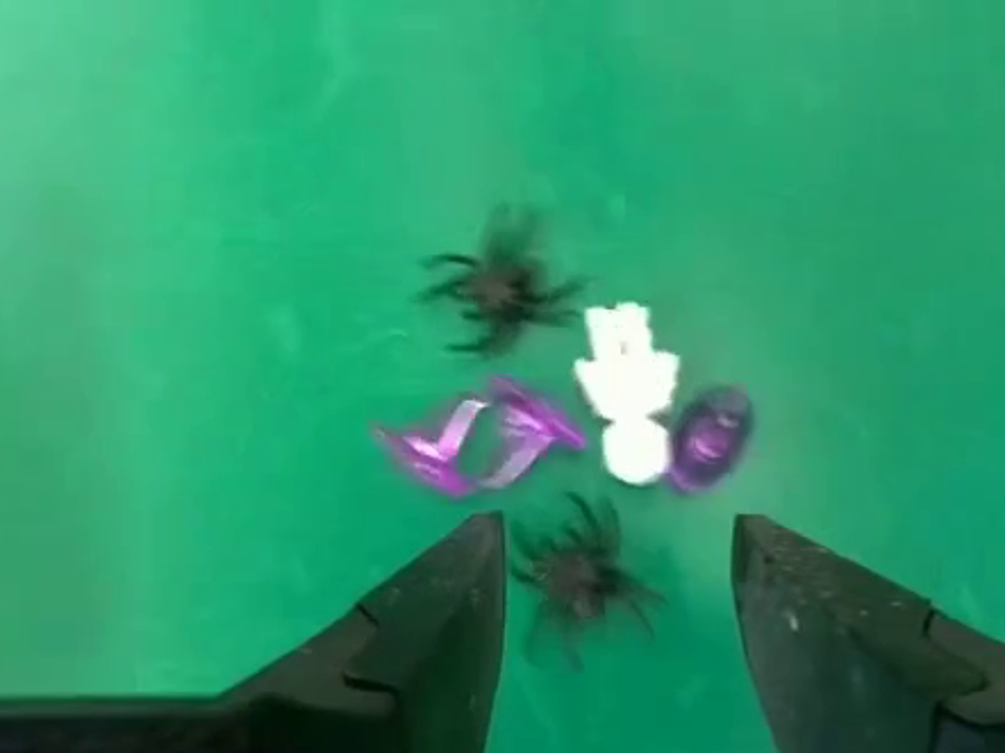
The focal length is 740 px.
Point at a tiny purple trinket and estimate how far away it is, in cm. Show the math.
Position in the image: (717, 421)
Edges: (684, 489), (735, 387)
Size in the image = sqrt((735 - 684)^2 + (489 - 387)^2) = 114 px
True size ≈ 2.4 cm
Distance from the camera = focal length * true size / size in the image = 740 * 2.4 / 114 = 15.6 cm
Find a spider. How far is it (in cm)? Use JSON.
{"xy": [494, 285], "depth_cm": 15.9}
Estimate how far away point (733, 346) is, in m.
0.156
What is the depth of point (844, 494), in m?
0.150
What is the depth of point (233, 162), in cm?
16.8
